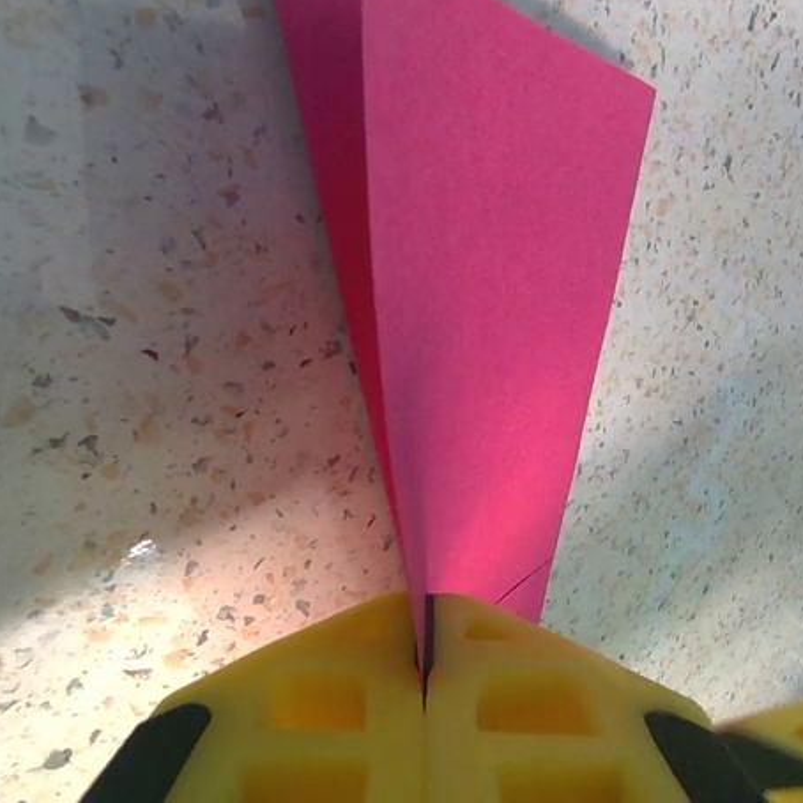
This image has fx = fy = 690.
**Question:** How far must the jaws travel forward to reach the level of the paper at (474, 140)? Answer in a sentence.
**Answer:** I'd say 4.8 cm.

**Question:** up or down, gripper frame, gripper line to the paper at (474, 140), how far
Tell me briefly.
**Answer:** 5.7 cm up in the wrist view.

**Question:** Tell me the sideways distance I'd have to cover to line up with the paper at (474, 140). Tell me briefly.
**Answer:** Probably 0.7 cm right.

